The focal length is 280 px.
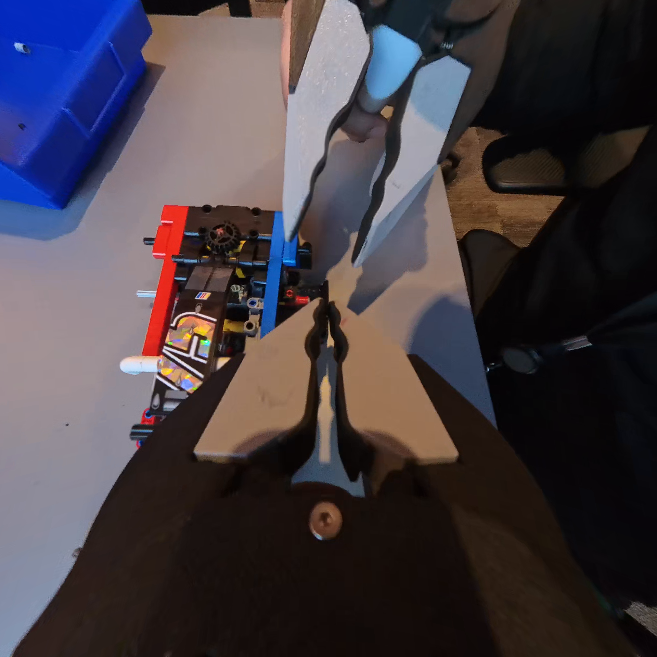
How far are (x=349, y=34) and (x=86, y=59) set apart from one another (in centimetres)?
23.1

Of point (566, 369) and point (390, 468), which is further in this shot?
point (566, 369)

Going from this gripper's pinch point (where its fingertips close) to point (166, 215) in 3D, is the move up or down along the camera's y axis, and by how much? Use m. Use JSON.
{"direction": "up", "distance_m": 0.059}

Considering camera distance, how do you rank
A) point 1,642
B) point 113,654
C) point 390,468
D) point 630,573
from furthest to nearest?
point 630,573 → point 1,642 → point 390,468 → point 113,654

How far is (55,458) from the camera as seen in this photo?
0.176 metres

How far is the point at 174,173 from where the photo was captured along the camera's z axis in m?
0.247

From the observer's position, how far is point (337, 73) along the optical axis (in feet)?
0.401

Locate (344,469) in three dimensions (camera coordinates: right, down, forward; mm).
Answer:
(10, 92, 181)

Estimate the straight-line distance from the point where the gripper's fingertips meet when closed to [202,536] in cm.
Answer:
11.8

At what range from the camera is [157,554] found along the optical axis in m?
0.046

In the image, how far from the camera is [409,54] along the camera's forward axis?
0.451 feet

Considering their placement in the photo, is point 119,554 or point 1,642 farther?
point 1,642

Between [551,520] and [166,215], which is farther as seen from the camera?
[166,215]

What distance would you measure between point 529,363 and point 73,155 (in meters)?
0.391

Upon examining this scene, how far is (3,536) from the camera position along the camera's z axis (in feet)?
0.531

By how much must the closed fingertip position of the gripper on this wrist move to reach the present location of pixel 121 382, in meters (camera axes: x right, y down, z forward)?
(-0.144, 0.052, 0.039)

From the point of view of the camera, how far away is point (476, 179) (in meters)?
1.138

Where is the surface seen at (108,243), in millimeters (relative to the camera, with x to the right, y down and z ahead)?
(-178, -69, 223)

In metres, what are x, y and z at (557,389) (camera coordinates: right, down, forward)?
(0.170, 0.045, 0.205)

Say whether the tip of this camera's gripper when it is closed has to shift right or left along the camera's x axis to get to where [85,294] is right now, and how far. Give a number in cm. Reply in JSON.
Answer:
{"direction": "left", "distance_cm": 18.5}

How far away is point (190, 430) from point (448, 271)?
0.726 feet

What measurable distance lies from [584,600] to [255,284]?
0.550ft

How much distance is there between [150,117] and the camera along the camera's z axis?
265 millimetres

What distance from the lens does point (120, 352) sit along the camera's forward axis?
0.198 meters

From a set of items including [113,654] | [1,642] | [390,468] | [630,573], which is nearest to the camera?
[113,654]

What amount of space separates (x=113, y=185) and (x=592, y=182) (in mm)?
473

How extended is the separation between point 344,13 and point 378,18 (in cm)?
1.9
